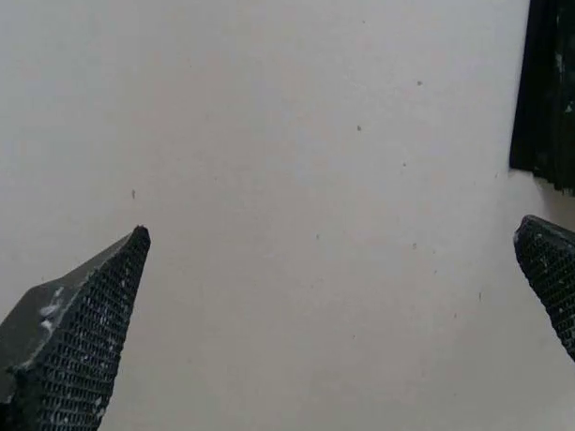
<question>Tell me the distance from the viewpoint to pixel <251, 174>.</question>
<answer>512 millimeters.</answer>
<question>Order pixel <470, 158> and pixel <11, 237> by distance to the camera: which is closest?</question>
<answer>Pixel <470, 158>.</answer>
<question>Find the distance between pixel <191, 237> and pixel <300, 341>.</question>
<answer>155 millimeters.</answer>
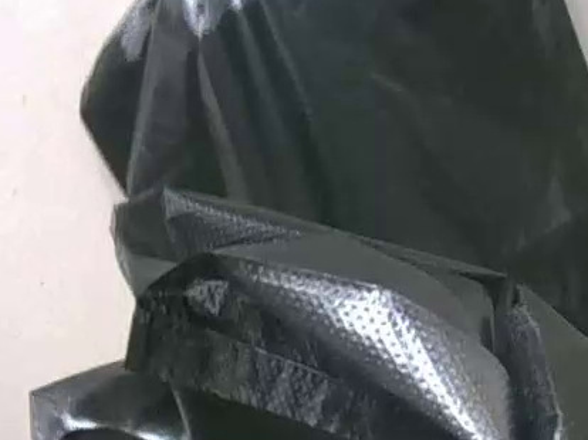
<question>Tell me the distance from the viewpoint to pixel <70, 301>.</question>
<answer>530 millimeters.</answer>
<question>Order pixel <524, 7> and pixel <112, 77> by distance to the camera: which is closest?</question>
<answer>Pixel <524, 7>.</answer>
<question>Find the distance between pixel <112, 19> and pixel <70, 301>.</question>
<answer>160 millimeters.</answer>
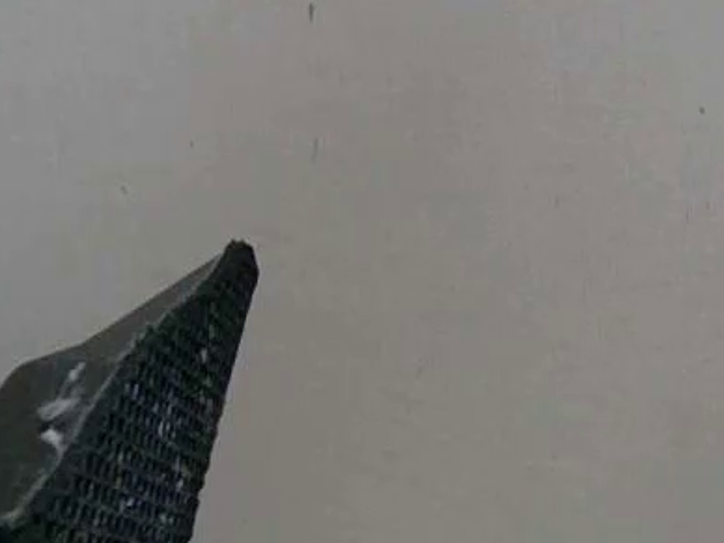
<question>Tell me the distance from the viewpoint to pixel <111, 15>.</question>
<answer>554 millimeters.</answer>
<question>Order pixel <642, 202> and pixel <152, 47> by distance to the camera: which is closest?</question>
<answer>Pixel <642, 202>.</answer>
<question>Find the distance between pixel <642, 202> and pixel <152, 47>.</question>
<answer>287 millimeters.</answer>
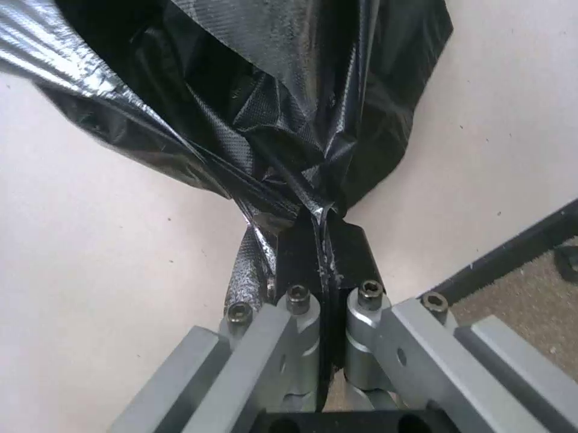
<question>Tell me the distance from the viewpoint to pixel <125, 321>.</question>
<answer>552 millimeters.</answer>
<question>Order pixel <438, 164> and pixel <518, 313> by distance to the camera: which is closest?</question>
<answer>Pixel <438, 164>.</answer>
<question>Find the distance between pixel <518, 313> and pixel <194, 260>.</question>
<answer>544 millimeters.</answer>
